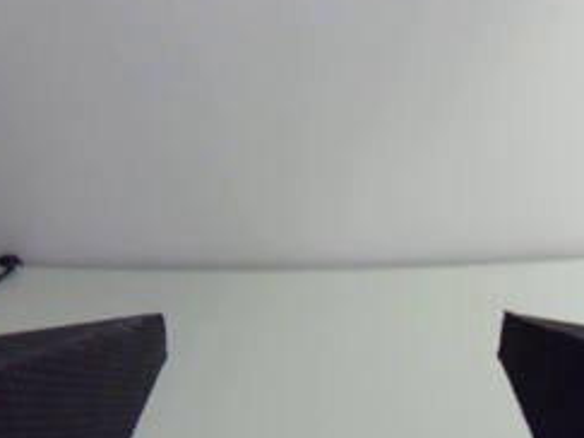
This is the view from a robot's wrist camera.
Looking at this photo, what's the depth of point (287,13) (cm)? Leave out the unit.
71.2

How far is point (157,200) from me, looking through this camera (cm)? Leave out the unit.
80.1

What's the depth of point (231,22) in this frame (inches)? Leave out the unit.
28.2

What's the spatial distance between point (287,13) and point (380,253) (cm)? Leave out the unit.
38.6

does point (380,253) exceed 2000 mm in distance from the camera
no

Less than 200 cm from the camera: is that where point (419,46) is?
yes

